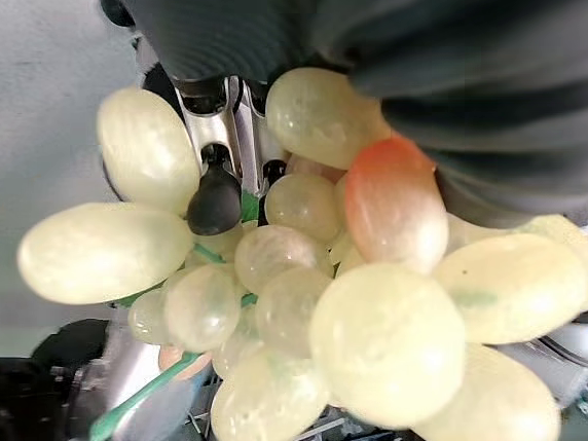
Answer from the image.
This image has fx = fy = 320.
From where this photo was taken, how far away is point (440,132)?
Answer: 2.3 inches.
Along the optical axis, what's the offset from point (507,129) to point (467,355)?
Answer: 1.0 inches.
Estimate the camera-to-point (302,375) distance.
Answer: 3.3 inches.
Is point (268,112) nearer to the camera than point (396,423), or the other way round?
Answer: Point (396,423).
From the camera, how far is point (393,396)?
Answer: 2.4 inches.
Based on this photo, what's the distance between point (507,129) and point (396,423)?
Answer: 2.4 inches.
